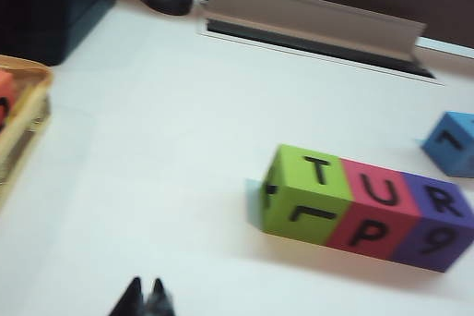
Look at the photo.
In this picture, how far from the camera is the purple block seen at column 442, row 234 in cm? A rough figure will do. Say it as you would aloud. Thirty centimetres.
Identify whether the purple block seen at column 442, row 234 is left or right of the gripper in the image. Right.
